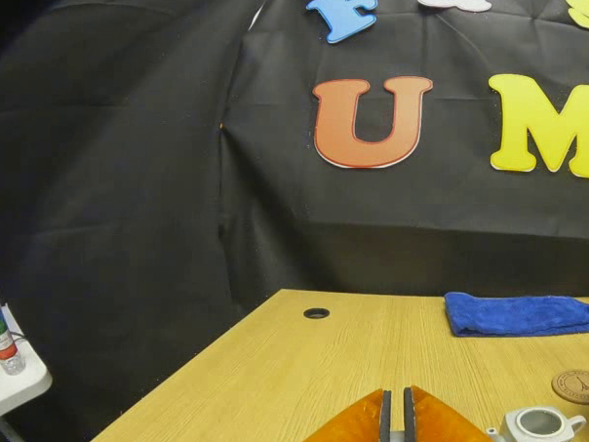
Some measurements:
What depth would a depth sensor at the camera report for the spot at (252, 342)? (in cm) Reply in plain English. Along the camera's viewing axis, the spot at (252, 342) is 46.9 cm out.
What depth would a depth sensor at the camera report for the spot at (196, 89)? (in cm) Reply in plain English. Along the camera's viewing axis, the spot at (196, 89) is 78.8 cm out.
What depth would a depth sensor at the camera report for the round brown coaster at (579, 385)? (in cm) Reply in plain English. Along the camera's viewing axis, the round brown coaster at (579, 385) is 20.7 cm out.
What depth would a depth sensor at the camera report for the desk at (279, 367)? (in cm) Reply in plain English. Along the camera's viewing axis, the desk at (279, 367) is 38.6 cm out.
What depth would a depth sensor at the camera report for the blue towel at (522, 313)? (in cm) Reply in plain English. Along the camera's viewing axis, the blue towel at (522, 313) is 43.6 cm out.
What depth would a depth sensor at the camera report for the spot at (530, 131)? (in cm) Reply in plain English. Along the camera's viewing axis, the spot at (530, 131) is 54.1 cm out.
